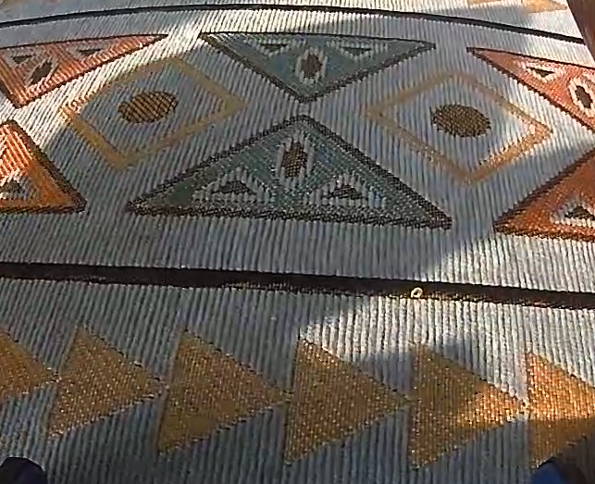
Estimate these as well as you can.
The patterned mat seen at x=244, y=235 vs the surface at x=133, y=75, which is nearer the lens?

patterned mat seen at x=244, y=235

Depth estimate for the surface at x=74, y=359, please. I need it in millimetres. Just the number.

123

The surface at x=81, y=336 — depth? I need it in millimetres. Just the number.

127

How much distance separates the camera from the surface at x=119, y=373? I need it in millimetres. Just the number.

121

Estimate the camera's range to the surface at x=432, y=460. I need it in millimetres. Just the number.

110

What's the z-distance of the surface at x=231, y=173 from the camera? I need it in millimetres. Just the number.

158

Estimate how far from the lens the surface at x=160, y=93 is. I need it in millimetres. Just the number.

181

